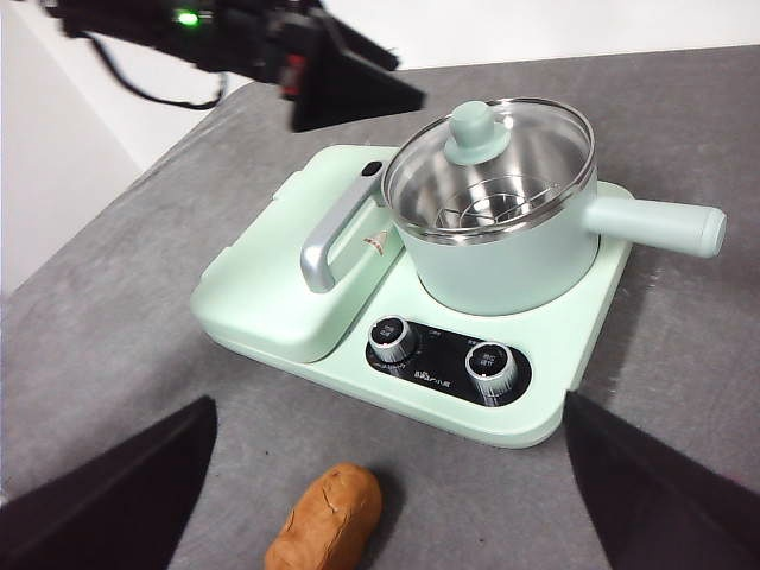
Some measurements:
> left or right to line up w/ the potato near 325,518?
left
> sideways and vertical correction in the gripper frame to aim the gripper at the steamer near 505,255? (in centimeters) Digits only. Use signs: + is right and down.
+7.8, +4.2
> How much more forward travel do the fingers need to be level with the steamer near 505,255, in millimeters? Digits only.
242
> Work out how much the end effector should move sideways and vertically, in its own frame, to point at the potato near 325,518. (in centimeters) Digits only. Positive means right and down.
-4.3, +20.1
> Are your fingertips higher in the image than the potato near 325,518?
yes
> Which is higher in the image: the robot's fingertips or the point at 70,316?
the point at 70,316
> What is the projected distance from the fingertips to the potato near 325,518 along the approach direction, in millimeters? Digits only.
171
